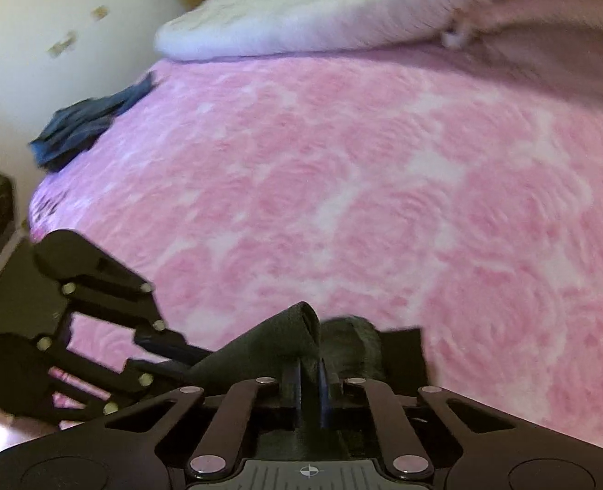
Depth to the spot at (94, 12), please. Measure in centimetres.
Estimated at 180.9 cm.
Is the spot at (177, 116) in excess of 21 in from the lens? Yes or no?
Yes.
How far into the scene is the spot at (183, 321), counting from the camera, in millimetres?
About 381 mm from the camera.
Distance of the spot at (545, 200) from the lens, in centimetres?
Somewhere near 28.0 cm.
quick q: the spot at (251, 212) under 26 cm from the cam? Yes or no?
No.
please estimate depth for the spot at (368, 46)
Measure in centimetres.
Looks like 55.0 cm.
